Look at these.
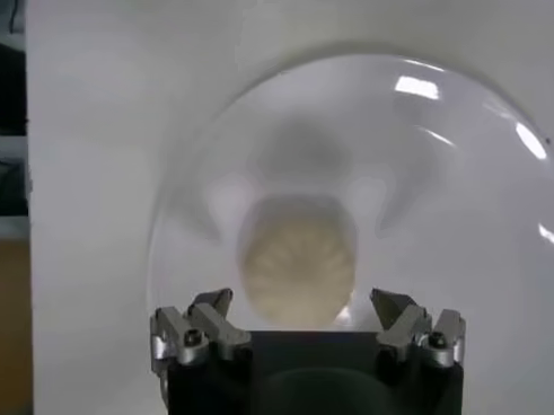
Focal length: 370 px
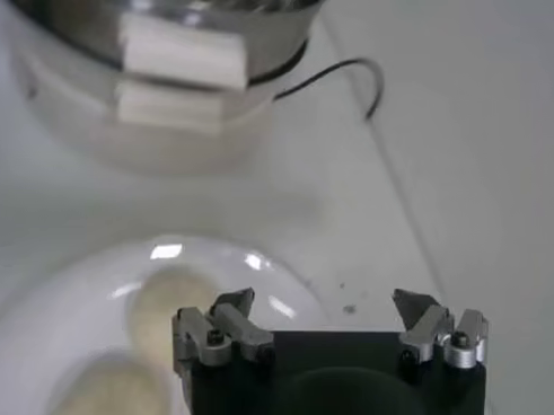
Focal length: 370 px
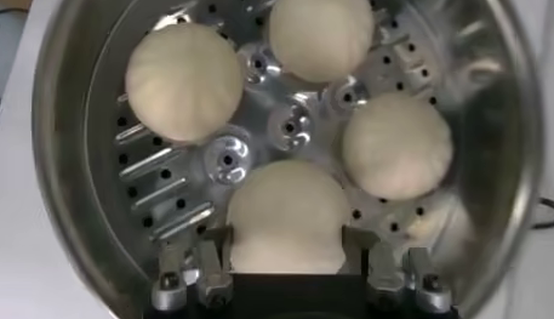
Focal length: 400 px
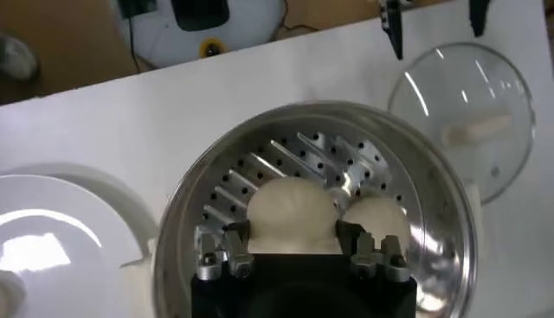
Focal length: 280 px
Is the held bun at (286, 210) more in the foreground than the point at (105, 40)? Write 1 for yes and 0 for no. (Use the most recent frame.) 1
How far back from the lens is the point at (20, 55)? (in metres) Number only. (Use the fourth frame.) 0.981
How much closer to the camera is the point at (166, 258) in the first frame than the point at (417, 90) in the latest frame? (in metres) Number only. 0.220
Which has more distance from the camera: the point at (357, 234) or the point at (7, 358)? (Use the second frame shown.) point at (357, 234)
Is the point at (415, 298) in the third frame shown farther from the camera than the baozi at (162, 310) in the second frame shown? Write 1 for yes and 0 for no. 0
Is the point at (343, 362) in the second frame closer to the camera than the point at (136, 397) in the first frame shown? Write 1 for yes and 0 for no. 1
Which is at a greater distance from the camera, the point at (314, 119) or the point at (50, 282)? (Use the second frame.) point at (314, 119)
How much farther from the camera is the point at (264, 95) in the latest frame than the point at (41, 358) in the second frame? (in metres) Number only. 0.146
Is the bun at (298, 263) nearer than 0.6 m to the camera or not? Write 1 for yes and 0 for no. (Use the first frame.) 1
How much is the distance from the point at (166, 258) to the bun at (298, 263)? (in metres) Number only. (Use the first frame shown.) 0.095
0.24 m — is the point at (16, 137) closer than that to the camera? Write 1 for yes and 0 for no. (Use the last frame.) 0
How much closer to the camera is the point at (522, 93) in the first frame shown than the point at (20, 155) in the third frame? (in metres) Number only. 0.112
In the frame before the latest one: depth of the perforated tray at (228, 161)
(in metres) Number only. 0.288
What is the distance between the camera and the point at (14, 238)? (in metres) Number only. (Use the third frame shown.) 0.387
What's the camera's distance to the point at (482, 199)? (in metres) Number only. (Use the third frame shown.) 0.261
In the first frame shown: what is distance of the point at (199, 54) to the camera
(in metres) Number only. 0.280
